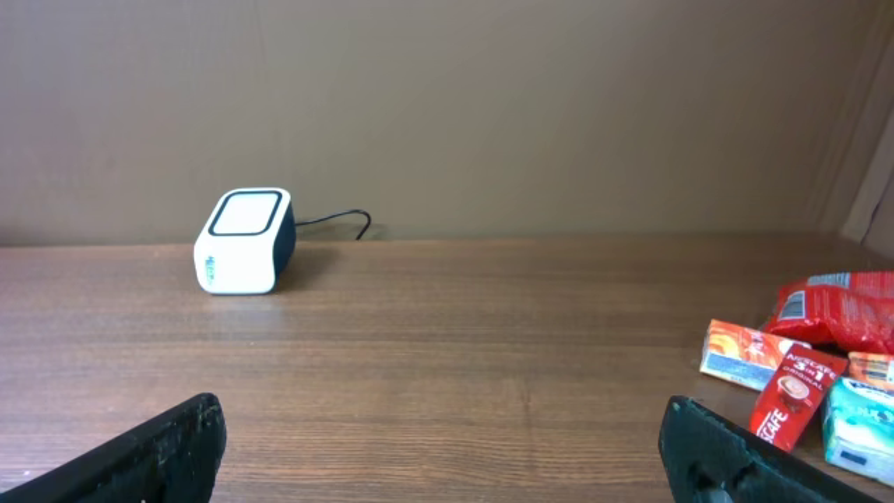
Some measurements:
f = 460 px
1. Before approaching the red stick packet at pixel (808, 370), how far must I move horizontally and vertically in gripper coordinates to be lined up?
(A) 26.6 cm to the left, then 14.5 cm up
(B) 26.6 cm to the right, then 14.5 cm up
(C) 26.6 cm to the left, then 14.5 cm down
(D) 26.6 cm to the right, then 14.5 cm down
(D) 26.6 cm to the right, then 14.5 cm down
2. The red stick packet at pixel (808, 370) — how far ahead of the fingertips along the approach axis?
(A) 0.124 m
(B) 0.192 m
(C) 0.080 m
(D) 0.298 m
(B) 0.192 m
